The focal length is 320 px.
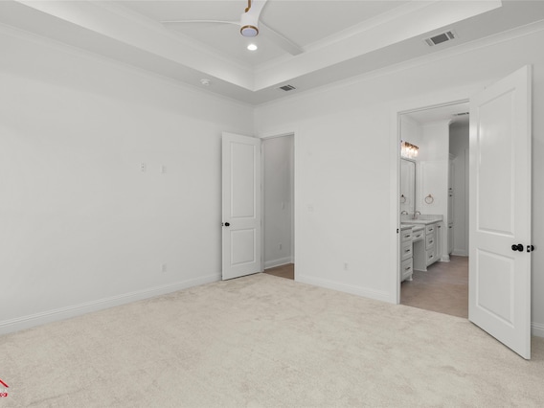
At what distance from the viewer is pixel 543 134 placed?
298 cm

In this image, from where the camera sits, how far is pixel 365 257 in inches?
166

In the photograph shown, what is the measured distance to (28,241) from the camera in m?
3.15

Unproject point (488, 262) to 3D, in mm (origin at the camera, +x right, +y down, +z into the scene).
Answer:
(2009, 546, 3003)

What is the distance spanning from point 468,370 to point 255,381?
1571mm

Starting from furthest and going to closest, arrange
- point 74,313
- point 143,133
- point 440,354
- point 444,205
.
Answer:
point 444,205, point 143,133, point 74,313, point 440,354

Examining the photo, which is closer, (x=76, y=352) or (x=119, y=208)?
(x=76, y=352)

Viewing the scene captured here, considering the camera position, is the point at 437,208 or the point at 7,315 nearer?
the point at 7,315

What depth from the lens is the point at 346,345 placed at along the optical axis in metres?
2.77

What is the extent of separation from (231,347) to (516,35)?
3.94 meters

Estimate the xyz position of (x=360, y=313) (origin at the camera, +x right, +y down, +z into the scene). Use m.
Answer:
(0.98, 1.21, 3.56)

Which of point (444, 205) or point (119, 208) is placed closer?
point (119, 208)

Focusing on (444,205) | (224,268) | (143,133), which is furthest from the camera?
(444,205)

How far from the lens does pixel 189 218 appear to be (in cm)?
460

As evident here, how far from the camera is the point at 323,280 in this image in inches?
183

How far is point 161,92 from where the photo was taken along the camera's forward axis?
14.0 ft

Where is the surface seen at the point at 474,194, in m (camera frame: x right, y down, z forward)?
(2.01, -0.09, 3.22)

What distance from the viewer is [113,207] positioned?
3786 mm

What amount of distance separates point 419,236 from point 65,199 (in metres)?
5.22

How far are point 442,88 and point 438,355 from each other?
275 centimetres

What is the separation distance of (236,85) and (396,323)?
3648mm

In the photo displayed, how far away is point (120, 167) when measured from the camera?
3.84 metres

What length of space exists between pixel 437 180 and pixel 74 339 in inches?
271
